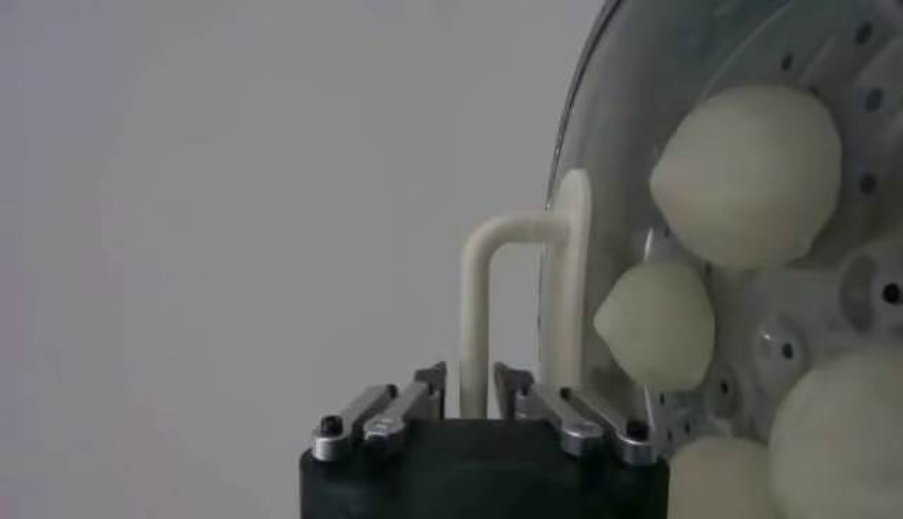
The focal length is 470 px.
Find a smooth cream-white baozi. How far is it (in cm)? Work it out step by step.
Position in the image: (756, 119)
Edges: (745, 86), (745, 267)
Size in the image = 267 - 86 = 181 px
Real size ≈ 8.2 cm
Depth = focal length × real size / size in the image = 470 × 8.2 / 181 = 21.3 cm
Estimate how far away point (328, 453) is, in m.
0.144
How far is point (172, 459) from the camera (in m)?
0.578
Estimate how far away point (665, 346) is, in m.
0.241
